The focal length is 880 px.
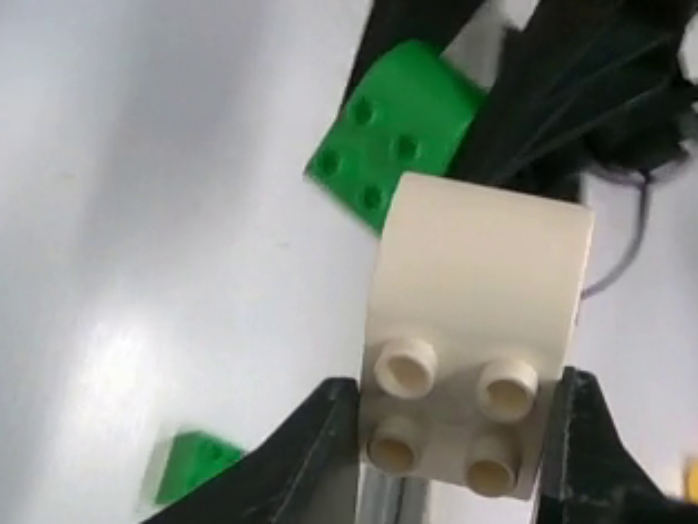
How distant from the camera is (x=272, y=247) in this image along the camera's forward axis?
452 mm

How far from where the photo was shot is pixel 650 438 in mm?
665

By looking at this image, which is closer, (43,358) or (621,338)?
(43,358)

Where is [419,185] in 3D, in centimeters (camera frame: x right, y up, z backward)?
(1.2, 1.2, -14.2)

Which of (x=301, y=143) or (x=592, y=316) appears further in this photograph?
(x=592, y=316)

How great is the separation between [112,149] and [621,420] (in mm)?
427

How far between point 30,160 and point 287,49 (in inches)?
6.92

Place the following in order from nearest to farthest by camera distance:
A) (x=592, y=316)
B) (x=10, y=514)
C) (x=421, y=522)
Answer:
1. (x=10, y=514)
2. (x=421, y=522)
3. (x=592, y=316)

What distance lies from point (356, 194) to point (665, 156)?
361 millimetres

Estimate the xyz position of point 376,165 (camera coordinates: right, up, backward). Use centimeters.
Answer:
(0.8, 2.5, -23.3)

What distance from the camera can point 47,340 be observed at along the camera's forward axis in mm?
358

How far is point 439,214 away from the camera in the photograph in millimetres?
138

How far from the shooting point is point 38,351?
1.162ft

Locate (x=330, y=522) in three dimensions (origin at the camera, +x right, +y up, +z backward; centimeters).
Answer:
(-0.2, -3.5, -11.6)

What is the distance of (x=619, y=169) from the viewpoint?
0.562m

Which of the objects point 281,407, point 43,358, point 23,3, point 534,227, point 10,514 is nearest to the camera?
point 534,227

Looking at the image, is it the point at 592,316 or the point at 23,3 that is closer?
the point at 23,3

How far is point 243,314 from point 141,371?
0.064 meters

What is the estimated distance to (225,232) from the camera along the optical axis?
1.426 ft

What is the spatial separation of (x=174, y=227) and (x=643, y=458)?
0.421m

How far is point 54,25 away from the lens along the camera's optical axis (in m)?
0.400

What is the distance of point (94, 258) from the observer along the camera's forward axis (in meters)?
0.382
